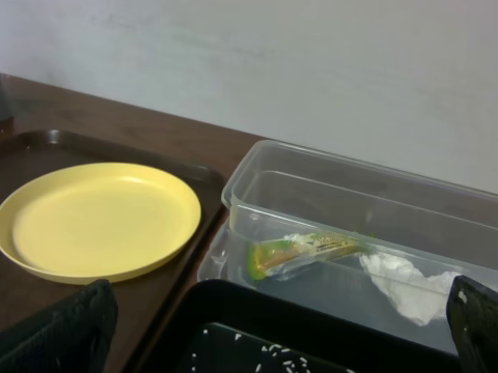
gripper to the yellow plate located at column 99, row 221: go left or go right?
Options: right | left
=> left
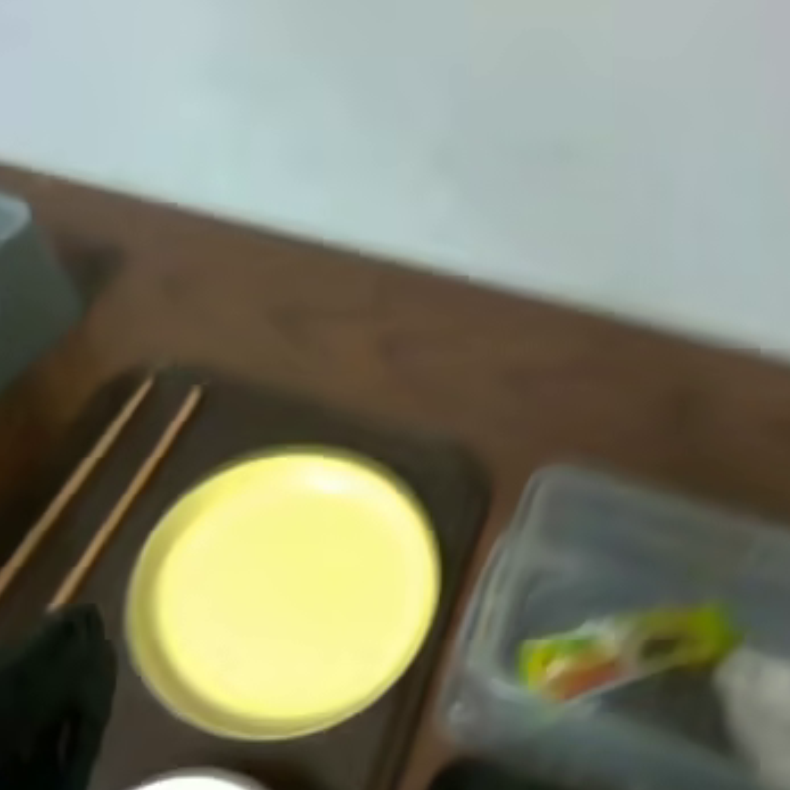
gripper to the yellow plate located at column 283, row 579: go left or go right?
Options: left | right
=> left
